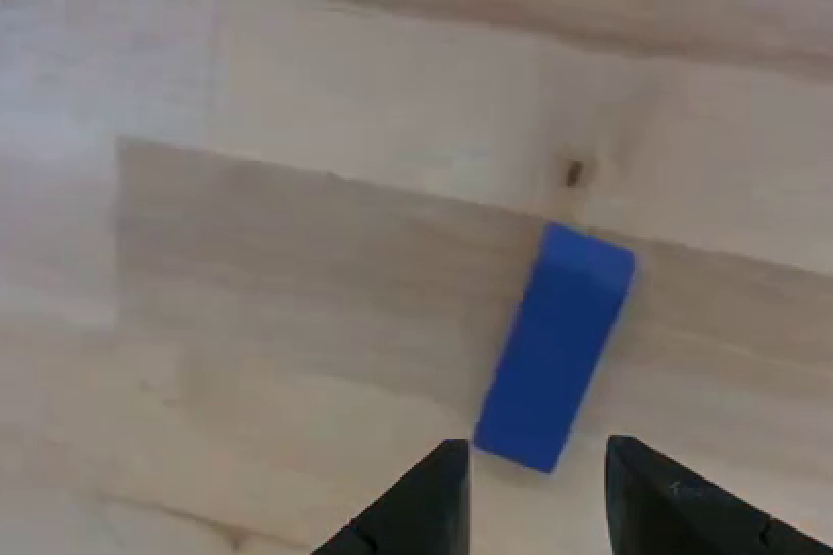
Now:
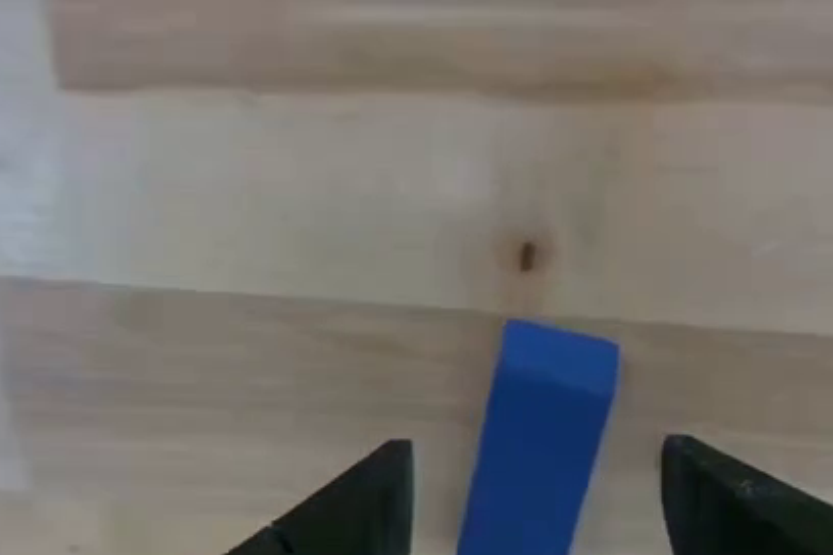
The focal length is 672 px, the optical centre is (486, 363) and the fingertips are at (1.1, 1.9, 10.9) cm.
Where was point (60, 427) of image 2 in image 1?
[155, 276]
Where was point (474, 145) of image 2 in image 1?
[545, 79]
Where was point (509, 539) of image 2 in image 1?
[522, 414]
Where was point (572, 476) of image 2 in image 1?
[580, 367]
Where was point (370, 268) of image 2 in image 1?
[443, 167]
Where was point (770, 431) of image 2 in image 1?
[743, 342]
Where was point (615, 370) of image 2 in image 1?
[630, 277]
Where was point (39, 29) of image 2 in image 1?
out of view
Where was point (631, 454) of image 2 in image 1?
[633, 350]
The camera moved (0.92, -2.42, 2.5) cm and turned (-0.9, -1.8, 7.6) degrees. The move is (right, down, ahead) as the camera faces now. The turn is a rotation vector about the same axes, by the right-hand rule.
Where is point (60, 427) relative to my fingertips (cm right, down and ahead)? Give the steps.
Same point in image 1: (155, 276)
Lens distortion: small
With the camera's turn undone = (155, 276) rotated by (0.9, 1.8, -7.6) degrees = (171, 309)
Disparity in y = 309 - 427 = -118 px
Pixels from centre = 309 - 363 = -54 px
Depth = (focal length · move down - pixels from centre · move ahead) / disparity = (672 · (-2.42) - (-54) · 2.5) / (-118) = (-1626.24 - (-135)) / (-118) = -1491.24 / (-118) = 12.6 cm
Right of the camera = (x - centre x) · depth / focal length = (60 - 486) · 12.6 / 672 = -8.0 cm
Down from the camera = (y - centre y) · depth / focal length = (427 - 363) · 12.6 / 672 = 1.2 cm
Offset = (right, down, depth) - fingertips = (-8.0, 1.2, 12.6) - (1.1, 1.9, 10.9) = (-9.1, -0.7, 1.7) cm
Between the fingers? no
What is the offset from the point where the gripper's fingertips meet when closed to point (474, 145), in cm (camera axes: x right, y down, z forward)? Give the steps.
Same point in image 1: (545, 79)
Lens distortion: small
With the camera's turn undone = (545, 79) rotated by (0.9, 1.8, -7.6) degrees = (528, 59)
Disparity in y = 59 - 145 = -86 px
Pixels from centre = 59 - 363 = -304 px
Depth = (focal length · move down - pixels from centre · move ahead) / disparity = (672 · (-2.42) - (-304) · 2.5) / (-86) = (-1626.24 - (-760)) / (-86) = -866.24 / (-86) = 10.1 cm
Right of the camera = (x - centre x) · depth / focal length = (474 - 486) · 10.1 / 672 = -0.2 cm
Down from the camera = (y - centre y) · depth / focal length = (145 - 363) · 10.1 / 672 = -3.3 cm
Offset = (right, down, depth) - fingertips = (-0.2, -3.3, 10.1) - (1.1, 1.9, 10.9) = (-1.3, -5.2, -0.8) cm
Between the fingers? no
